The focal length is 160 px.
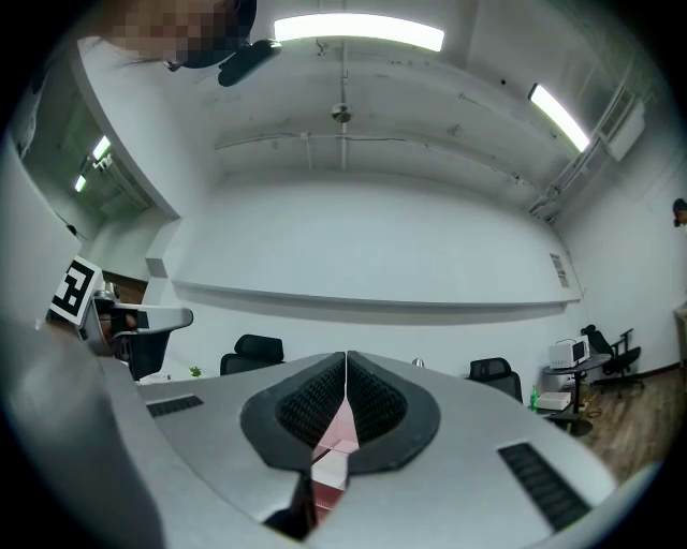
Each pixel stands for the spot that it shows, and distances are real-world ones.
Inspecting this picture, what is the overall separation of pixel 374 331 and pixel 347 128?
7.251 feet

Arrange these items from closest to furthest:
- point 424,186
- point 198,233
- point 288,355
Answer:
1. point 288,355
2. point 198,233
3. point 424,186

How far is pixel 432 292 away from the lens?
1.223 meters

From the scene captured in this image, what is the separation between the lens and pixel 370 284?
1239 millimetres

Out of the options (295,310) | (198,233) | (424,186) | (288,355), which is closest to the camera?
(288,355)

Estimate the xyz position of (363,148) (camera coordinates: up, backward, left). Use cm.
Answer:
(149.4, -165.0, -20.9)

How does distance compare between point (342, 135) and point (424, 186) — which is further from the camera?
point (424, 186)

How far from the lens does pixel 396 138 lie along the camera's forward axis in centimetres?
139.4

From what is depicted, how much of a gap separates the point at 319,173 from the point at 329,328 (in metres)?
1.843

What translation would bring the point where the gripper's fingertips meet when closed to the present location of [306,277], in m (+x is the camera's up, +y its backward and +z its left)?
(0.023, -1.146, 0.303)

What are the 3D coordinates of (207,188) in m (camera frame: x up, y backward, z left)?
(1.135, -1.618, 1.835)

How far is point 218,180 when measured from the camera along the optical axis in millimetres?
1775

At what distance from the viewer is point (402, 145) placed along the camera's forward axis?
1.565m

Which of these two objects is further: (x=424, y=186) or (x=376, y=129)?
(x=424, y=186)

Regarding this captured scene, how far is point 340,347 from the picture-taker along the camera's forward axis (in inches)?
45.68

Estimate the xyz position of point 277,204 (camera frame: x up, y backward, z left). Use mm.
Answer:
(751, -1604, 741)

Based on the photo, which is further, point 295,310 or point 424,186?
point 424,186

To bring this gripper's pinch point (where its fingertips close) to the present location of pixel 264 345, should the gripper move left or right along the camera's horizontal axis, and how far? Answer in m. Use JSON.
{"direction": "left", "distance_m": 0.588}

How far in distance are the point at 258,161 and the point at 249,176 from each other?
0.807 ft

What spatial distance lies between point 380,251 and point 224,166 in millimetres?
2488

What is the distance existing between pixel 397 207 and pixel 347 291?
1.084 m

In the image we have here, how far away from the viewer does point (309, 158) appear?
1.661 m

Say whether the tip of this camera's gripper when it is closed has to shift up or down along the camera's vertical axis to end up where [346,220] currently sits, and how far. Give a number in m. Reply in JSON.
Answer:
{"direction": "up", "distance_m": 0.565}

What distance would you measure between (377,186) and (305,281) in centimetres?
140.6

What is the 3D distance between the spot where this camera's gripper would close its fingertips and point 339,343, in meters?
1.173

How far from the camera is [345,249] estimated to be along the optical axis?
1.373 m

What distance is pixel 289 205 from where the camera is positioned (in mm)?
1597
